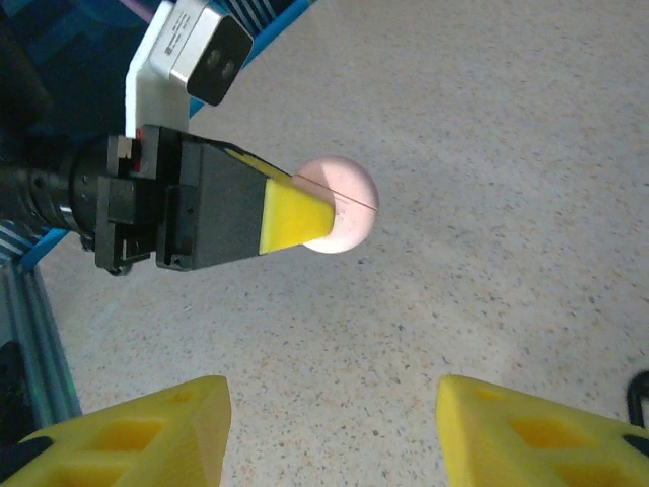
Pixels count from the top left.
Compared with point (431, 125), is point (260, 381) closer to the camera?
Yes

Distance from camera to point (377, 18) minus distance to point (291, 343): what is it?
Roughly 0.244 m farther from the camera.

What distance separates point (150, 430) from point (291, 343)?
My estimate is 0.260 m.

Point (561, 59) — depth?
I'd estimate 0.373 m.

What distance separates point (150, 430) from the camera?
Estimated at 0.070 m.

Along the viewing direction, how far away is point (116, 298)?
0.463 m from the camera.

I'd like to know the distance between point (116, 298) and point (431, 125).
Close to 0.402 m.

